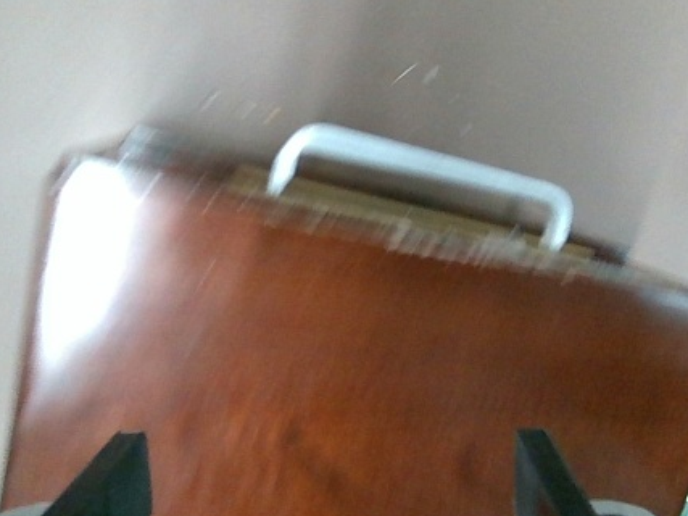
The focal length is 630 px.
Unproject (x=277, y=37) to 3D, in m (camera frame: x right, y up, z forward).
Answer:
(-0.047, 0.158, 0.442)

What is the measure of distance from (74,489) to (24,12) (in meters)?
0.39

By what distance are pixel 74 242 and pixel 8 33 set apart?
0.24 m

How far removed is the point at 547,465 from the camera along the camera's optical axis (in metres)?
0.13

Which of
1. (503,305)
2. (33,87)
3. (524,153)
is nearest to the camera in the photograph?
(503,305)

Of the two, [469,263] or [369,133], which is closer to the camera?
[469,263]

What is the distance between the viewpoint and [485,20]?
467mm

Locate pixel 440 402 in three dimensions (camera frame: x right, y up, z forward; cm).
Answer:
(4.6, -6.8, 29.7)

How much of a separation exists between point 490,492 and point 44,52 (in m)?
0.39

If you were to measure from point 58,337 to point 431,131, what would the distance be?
31.7 cm

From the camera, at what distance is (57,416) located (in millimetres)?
263

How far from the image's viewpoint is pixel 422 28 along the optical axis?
46.0cm

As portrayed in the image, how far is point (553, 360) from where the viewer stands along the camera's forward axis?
1.000ft

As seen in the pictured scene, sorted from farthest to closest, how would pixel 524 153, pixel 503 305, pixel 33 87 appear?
pixel 524 153
pixel 33 87
pixel 503 305

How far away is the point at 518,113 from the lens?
48.9cm

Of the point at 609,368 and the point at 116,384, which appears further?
the point at 609,368

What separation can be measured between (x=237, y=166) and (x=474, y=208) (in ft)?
0.62

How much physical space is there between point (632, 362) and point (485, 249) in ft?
0.33

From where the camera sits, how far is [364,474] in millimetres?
298

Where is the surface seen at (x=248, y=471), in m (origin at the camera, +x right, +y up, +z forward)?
(-0.043, -0.096, 0.285)

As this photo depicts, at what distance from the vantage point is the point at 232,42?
0.44 m

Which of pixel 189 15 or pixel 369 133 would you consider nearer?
pixel 189 15

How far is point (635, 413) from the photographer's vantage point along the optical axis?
322 millimetres
